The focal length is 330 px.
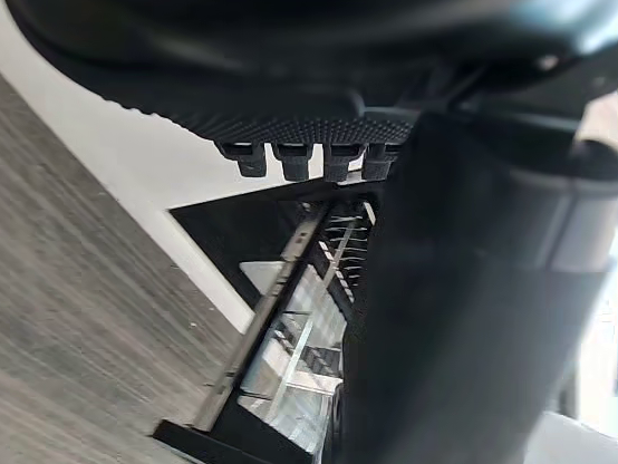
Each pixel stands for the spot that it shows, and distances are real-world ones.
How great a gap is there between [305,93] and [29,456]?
77.1cm

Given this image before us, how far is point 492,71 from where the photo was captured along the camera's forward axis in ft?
0.144

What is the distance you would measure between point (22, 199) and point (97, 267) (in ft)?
0.538

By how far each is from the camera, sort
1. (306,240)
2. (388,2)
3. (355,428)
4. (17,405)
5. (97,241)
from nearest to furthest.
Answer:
(388,2)
(355,428)
(306,240)
(17,405)
(97,241)

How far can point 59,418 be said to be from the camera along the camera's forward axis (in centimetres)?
57.4

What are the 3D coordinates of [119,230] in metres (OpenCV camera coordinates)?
(-0.382, -0.003, 0.678)

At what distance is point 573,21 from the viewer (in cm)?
3.7

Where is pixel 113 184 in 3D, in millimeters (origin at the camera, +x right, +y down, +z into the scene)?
(-367, -89, 630)

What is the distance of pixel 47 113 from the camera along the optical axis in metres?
0.553

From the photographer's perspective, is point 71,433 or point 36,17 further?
point 71,433

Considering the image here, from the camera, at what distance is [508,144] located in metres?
0.043

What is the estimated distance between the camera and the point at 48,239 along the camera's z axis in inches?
22.62

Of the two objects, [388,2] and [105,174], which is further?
[105,174]

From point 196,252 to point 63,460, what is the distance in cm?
42.4

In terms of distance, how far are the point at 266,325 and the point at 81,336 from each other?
445 millimetres

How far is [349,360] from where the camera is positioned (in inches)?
2.54

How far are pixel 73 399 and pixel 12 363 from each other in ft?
0.412

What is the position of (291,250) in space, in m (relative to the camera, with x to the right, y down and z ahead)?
(-0.023, 0.025, 0.445)

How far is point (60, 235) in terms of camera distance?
1.936 ft

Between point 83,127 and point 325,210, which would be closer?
point 325,210

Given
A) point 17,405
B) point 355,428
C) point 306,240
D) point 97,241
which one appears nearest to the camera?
point 355,428

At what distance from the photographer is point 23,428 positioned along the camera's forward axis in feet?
1.741

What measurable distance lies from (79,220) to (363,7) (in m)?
0.718
